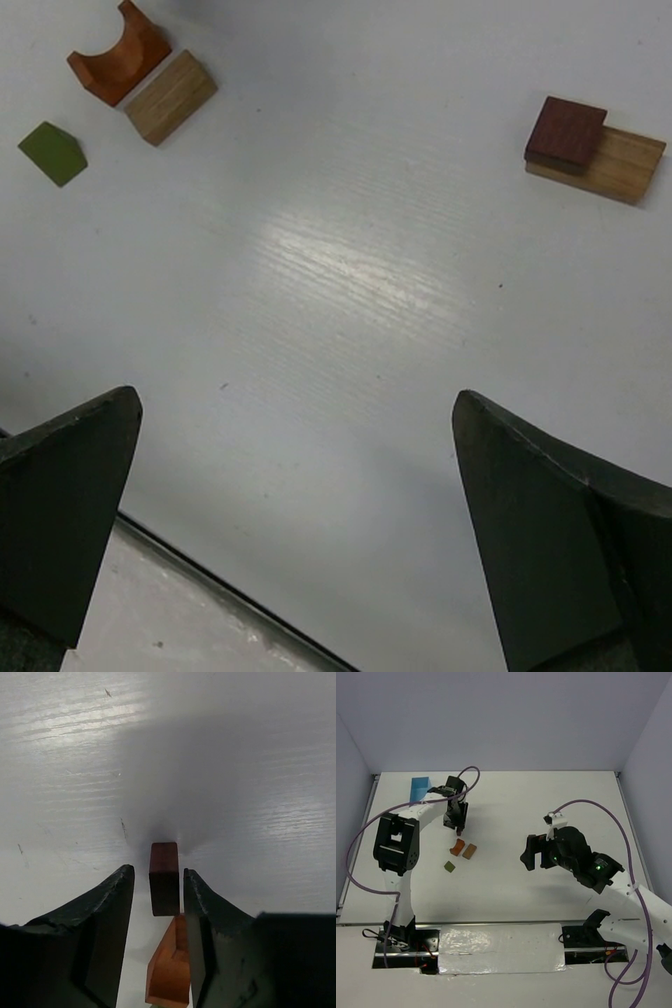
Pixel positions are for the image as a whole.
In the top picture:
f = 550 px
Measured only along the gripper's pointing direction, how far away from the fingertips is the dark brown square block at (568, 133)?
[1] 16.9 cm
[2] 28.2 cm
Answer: [1]
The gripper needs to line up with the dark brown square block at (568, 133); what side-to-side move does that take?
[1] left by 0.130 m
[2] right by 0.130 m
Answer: [2]
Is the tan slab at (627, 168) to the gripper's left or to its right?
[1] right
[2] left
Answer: [1]
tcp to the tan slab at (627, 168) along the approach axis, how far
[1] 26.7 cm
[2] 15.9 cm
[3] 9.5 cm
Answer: [2]
